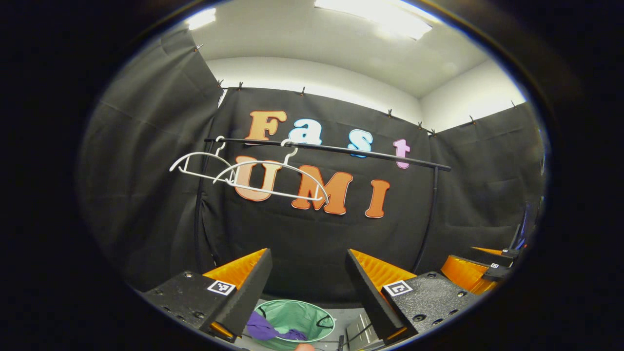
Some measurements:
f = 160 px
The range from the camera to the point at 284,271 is 0.890 m.
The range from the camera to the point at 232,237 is 0.947 m.
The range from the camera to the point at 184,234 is 0.714 m.
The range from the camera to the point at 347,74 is 1.633 m.
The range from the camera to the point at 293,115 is 1.014 m.
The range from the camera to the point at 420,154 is 0.973 m.
